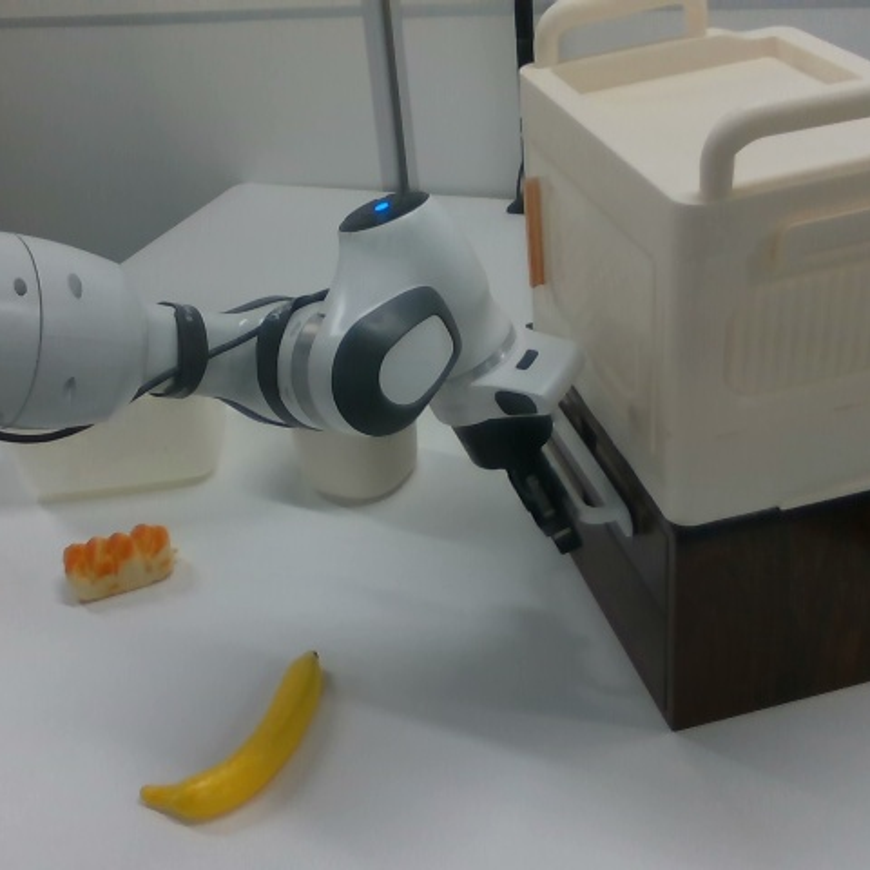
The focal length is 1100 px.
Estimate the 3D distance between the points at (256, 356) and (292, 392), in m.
0.047
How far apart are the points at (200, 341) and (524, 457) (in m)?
0.270
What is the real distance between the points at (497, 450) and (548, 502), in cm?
6.0
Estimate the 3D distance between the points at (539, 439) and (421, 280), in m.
0.179
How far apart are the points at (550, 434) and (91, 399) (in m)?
0.401
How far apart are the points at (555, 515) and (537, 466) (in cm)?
4.1
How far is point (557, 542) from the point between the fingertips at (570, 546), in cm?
1.9
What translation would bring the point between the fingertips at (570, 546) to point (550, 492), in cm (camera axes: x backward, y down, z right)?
7.0, -5.1, -2.9
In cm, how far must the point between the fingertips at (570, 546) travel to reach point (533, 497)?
10.1
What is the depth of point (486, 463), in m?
0.874
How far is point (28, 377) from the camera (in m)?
0.579
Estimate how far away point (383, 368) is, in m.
0.731
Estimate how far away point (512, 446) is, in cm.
85.7
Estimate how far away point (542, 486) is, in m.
0.891
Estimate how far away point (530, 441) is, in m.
0.860
